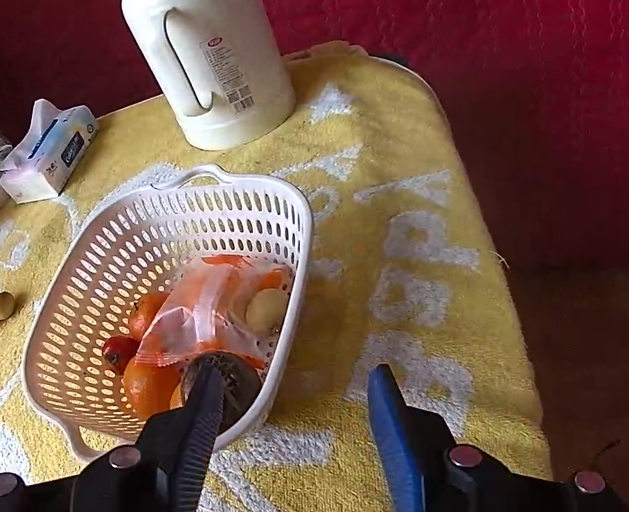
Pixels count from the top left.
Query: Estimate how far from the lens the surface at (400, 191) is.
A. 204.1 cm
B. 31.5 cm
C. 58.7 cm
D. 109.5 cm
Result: B.
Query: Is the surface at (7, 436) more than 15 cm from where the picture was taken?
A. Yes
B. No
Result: A.
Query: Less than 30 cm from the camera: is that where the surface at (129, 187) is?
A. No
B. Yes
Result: A.
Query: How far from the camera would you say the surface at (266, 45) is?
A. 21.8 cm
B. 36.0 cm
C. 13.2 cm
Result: B.
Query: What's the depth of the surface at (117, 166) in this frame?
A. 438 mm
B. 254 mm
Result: A.
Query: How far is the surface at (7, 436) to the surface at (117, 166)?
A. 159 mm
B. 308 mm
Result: B.
